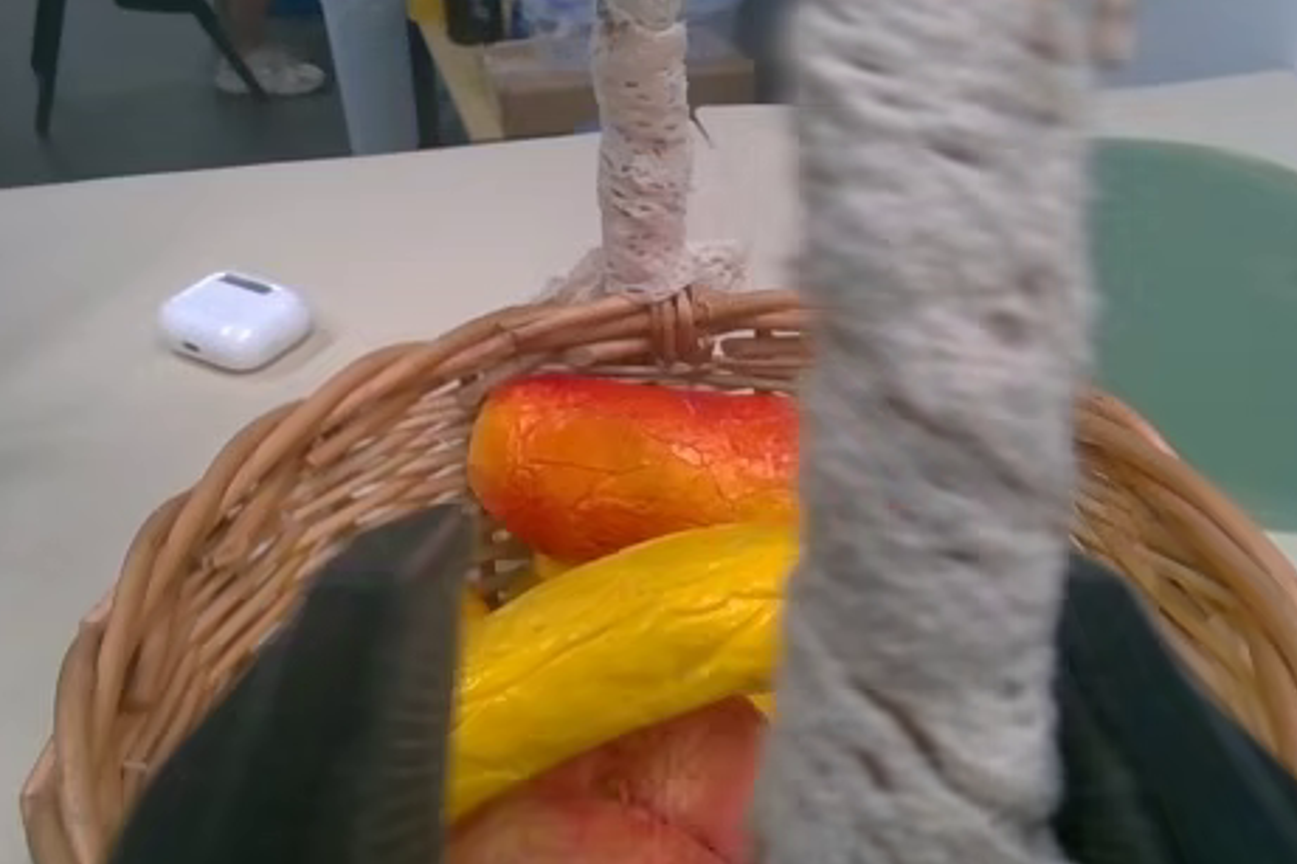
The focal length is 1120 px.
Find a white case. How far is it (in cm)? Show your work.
Position in the image: (237, 319)
Edge pixels: (164, 301), (299, 342)
Span in pixels = sqrt((299 - 164)**2 + (342 - 301)**2) = 141 px
Actual span ~ 5.6 cm
Distance from the camera = focal length * actual span / span in pixels = 1120 * 5.6 / 141 = 44.5 cm
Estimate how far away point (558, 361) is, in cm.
24.8
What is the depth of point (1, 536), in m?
0.37
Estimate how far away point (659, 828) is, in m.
0.17
